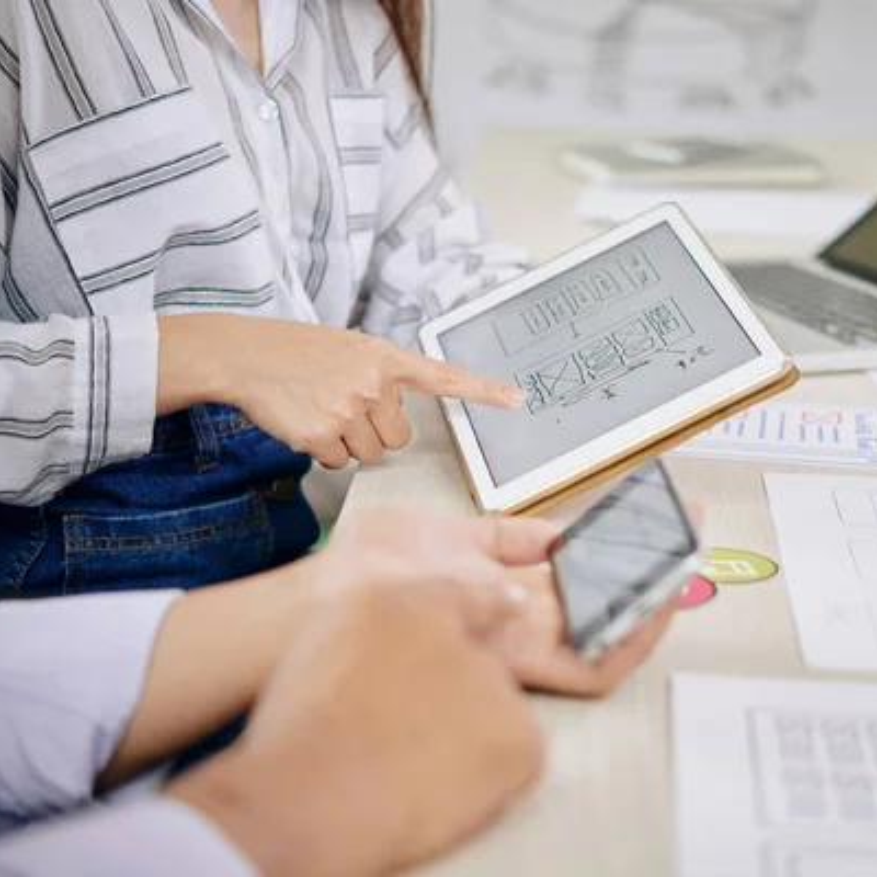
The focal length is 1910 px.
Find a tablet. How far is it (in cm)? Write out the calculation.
Pixel: (604, 362)
Edges: (454, 437), (739, 292)
Span in pixels = sqrt((739 - 454)^2 + (437 - 292)^2) = 320 px
Actual span ≈ 20.8 cm
Distance = focal length * actual span / span in pixels = 1910 * 20.8 / 320 = 124.2 cm
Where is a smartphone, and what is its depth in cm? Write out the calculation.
Pixel: (623, 560)
Edges: (575, 650), (667, 474)
Span in pixels = sqrt((667 - 575)^2 + (650 - 474)^2) = 199 px
Actual span ≈ 10.8 cm
Distance = focal length * actual span / span in pixels = 1910 * 10.8 / 199 = 103.7 cm
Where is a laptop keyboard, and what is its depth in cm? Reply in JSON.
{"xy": [834, 305], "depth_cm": 155.4}
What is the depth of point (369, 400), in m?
1.252
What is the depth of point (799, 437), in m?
1.327
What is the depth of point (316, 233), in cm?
149.8
